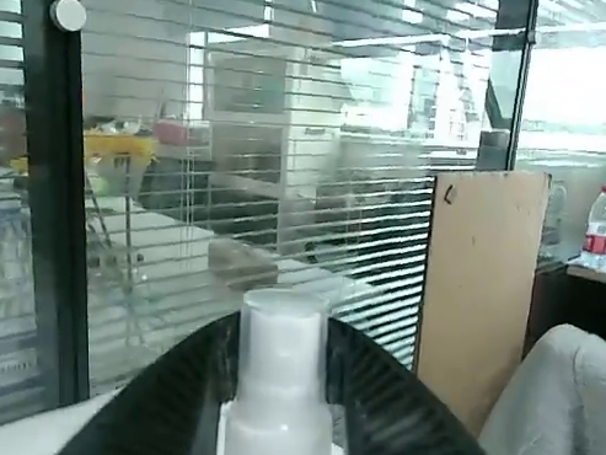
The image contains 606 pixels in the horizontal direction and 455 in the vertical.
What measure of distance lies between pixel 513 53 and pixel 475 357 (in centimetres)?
59.3

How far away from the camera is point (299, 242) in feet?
2.683

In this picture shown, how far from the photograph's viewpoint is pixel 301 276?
2.739ft

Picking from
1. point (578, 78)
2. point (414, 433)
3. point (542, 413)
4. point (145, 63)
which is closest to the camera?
point (414, 433)

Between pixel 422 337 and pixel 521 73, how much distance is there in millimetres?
538

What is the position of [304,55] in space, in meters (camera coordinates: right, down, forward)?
(0.002, -0.231, 0.757)

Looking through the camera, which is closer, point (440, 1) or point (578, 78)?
point (440, 1)

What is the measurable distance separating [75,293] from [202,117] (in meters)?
0.253

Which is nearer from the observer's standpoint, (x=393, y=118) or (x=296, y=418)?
(x=296, y=418)

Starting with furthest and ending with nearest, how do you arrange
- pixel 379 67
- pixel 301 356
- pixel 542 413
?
pixel 379 67
pixel 542 413
pixel 301 356

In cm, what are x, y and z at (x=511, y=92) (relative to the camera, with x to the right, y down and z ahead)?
(40.2, -25.8, 107.7)

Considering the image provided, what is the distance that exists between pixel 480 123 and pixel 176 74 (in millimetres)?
610

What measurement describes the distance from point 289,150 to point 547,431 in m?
0.481

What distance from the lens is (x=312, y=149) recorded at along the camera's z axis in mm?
798

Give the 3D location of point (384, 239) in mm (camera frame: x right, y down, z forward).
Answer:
(136, 20, 929)

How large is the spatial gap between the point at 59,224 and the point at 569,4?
1.051m

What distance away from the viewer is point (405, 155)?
921 mm

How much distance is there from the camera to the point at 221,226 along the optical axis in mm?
731

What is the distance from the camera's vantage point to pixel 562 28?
1.124 metres

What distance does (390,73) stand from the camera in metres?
0.862

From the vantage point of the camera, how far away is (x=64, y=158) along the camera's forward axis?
1.916 ft

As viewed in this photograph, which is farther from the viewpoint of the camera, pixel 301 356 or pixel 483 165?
pixel 483 165

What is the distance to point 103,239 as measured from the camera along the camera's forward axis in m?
0.633
